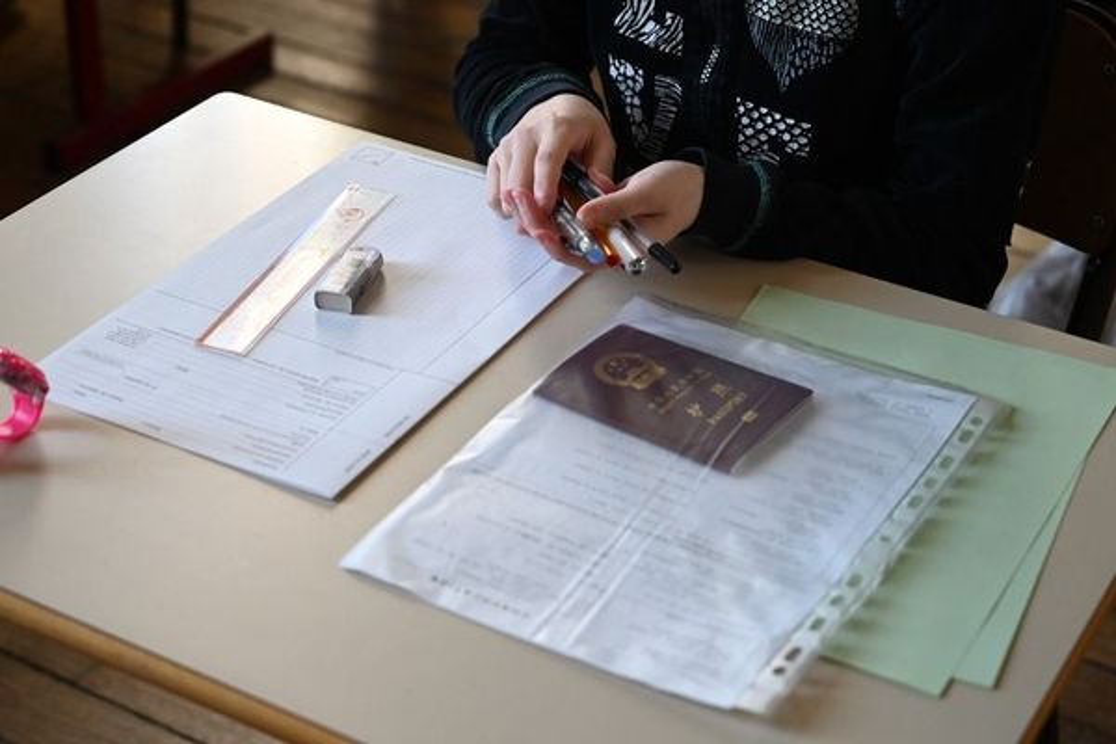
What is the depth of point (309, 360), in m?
1.416
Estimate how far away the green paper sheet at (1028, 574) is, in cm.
122.3
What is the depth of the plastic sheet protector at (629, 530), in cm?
129.3
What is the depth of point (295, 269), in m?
1.482
